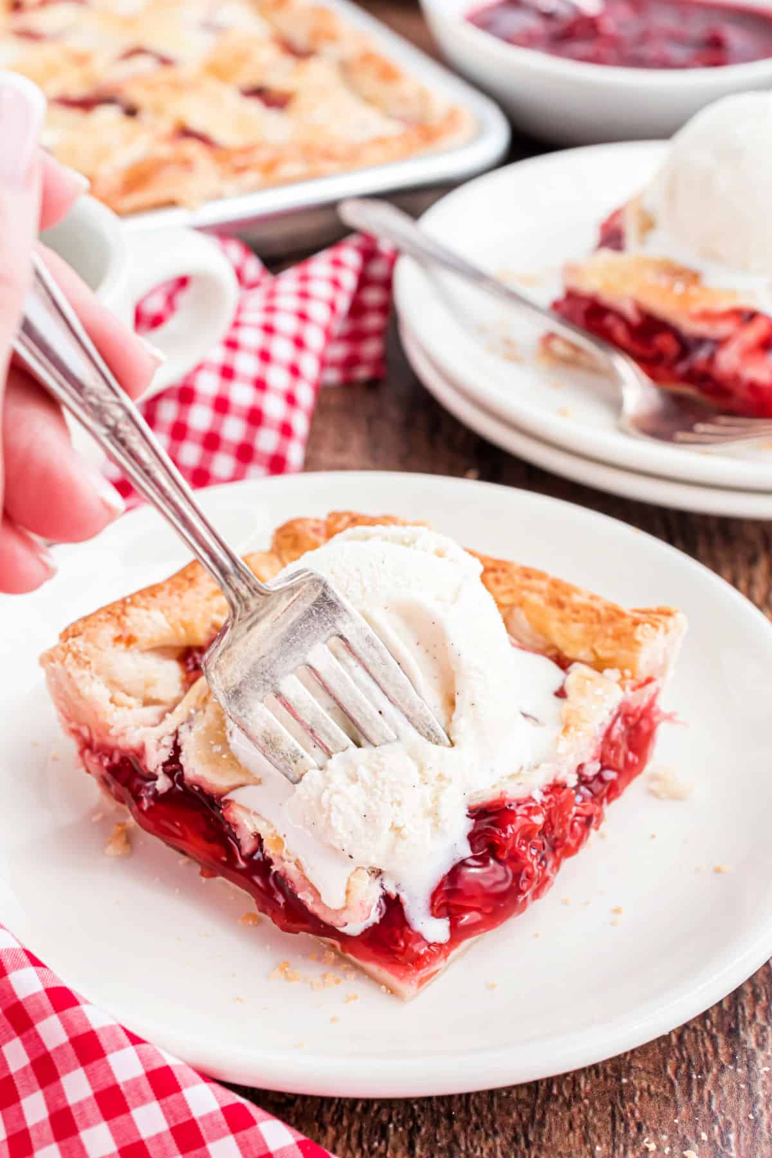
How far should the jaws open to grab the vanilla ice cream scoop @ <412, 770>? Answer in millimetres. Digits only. 57
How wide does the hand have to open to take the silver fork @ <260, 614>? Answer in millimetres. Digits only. 24
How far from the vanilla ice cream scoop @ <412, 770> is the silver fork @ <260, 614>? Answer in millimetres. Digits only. 39
